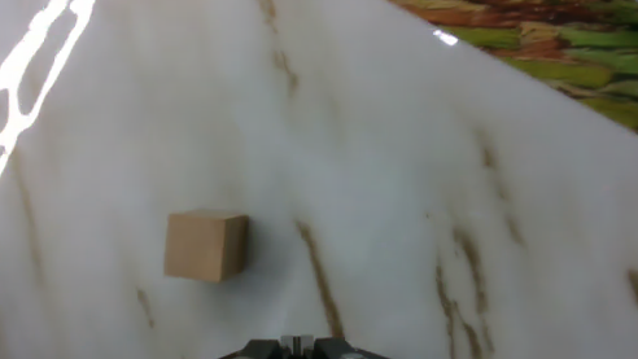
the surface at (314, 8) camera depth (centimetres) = 29.9
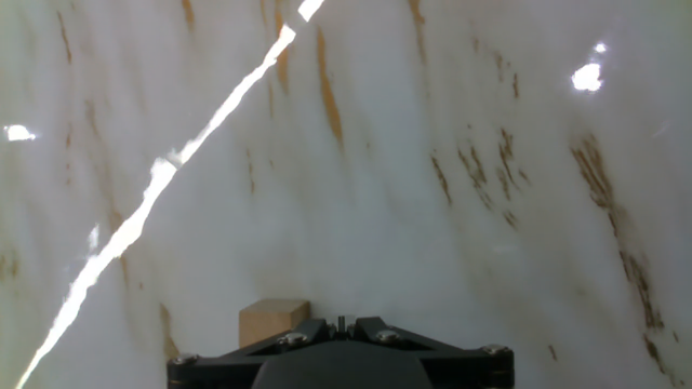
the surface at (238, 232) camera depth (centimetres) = 29.8
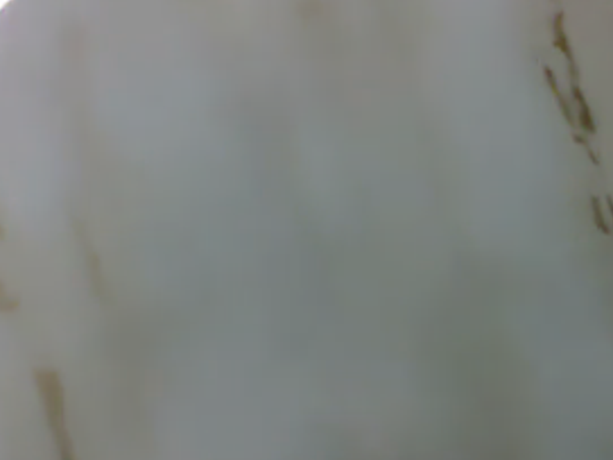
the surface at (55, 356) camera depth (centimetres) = 30.6
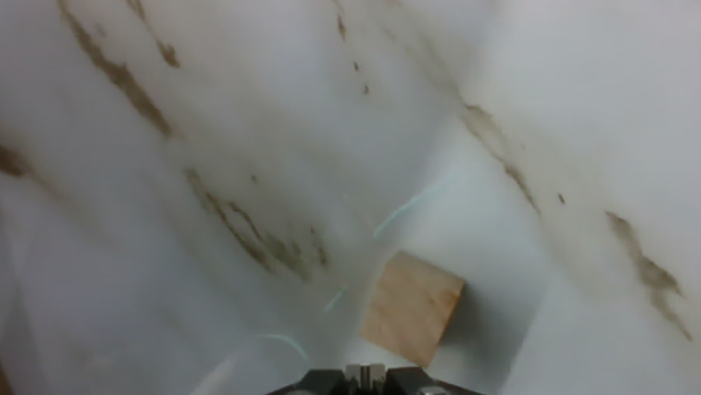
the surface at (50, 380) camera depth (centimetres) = 33.5
